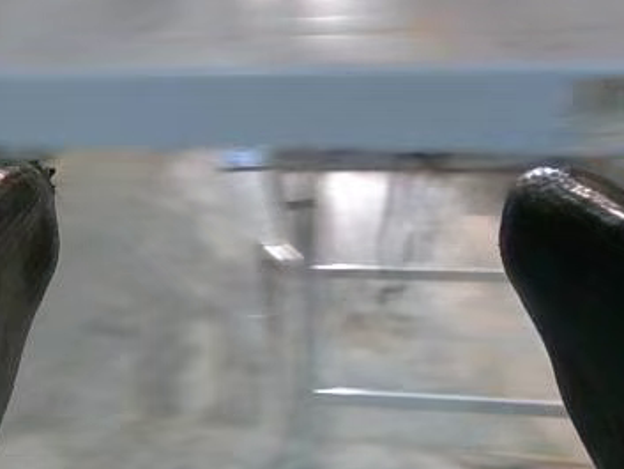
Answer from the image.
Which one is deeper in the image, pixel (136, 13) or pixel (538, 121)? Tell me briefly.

Pixel (136, 13), by depth.

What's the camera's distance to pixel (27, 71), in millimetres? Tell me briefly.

Maybe 328mm.

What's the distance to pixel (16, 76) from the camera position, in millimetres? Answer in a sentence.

I'd estimate 328mm.

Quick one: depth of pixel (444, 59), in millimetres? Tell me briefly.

313mm.

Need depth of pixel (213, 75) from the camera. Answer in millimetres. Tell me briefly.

Around 319mm.

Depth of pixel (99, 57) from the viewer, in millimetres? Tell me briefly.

334mm, roughly.

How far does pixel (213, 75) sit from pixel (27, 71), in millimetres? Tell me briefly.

Close to 91mm.

